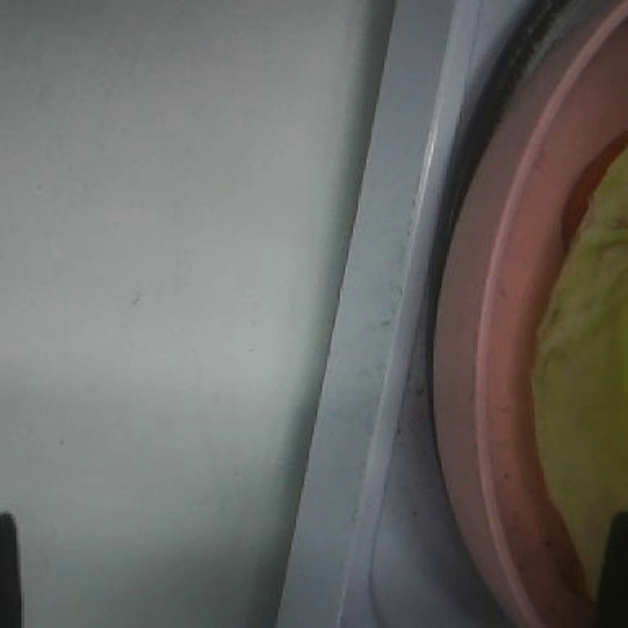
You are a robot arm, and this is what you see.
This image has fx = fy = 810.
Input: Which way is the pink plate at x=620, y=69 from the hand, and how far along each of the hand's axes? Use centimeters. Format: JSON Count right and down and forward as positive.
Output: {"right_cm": 8.8, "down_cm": -6.6, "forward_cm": 13.8}
